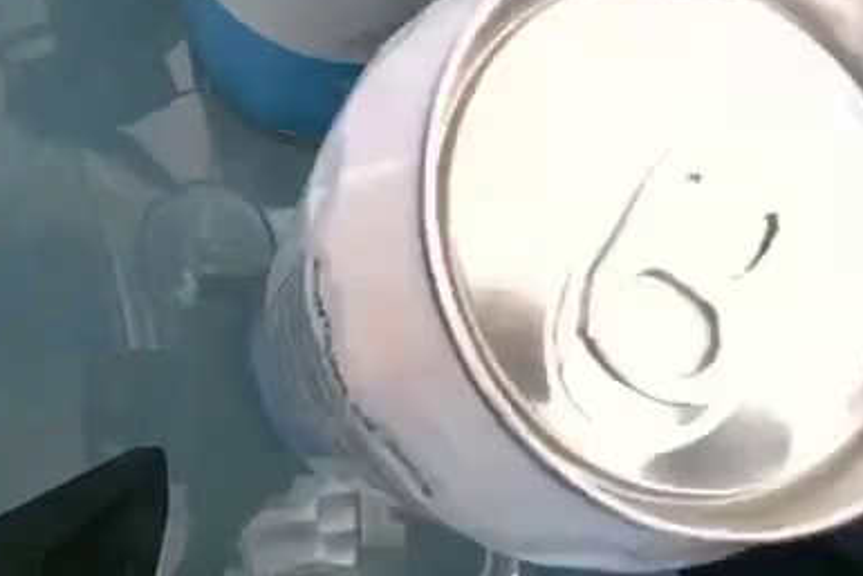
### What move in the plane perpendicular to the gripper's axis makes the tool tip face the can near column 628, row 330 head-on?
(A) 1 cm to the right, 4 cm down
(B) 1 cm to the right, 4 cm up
B

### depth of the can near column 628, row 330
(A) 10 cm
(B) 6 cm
B

